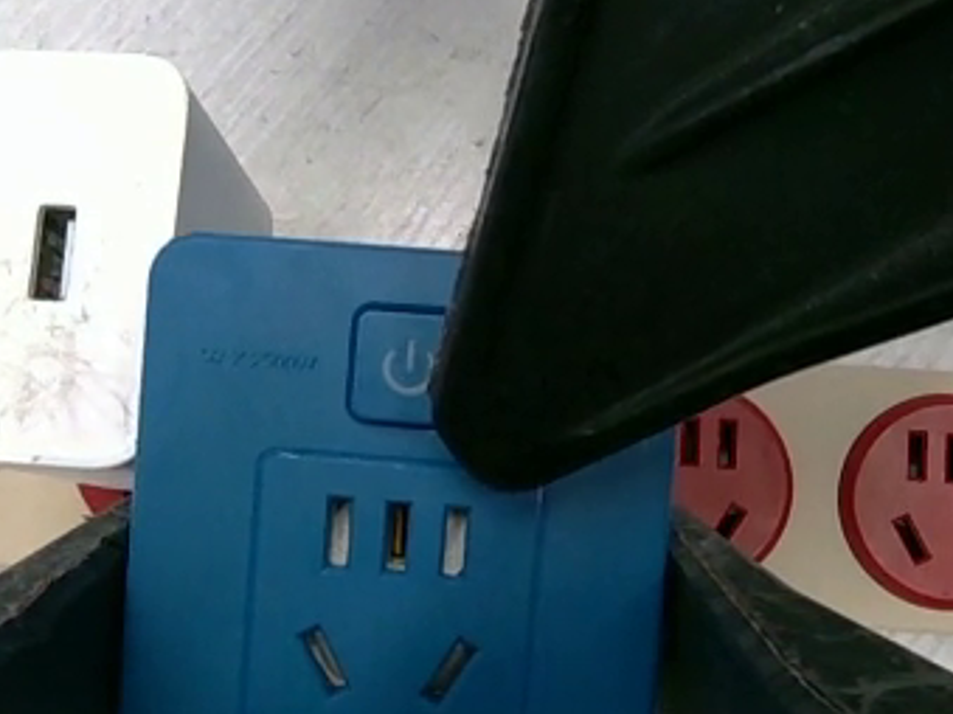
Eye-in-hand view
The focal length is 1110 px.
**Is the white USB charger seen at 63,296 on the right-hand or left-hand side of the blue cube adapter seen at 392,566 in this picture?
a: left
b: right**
a

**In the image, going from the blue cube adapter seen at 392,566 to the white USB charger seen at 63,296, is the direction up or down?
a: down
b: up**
b

